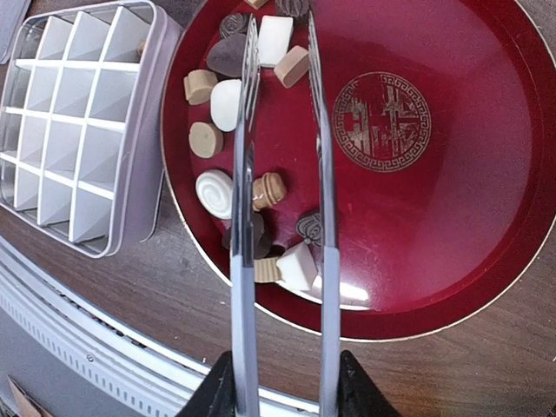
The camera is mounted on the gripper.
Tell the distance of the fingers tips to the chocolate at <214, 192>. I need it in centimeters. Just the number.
13.2

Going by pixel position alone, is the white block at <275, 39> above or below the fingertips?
above

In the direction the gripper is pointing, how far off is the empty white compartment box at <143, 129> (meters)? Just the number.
0.119

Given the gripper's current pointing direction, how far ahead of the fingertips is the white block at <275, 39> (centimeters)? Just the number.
14.1

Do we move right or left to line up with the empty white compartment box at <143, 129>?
left

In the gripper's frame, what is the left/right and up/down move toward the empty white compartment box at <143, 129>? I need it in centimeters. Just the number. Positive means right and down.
-9.4, -6.2

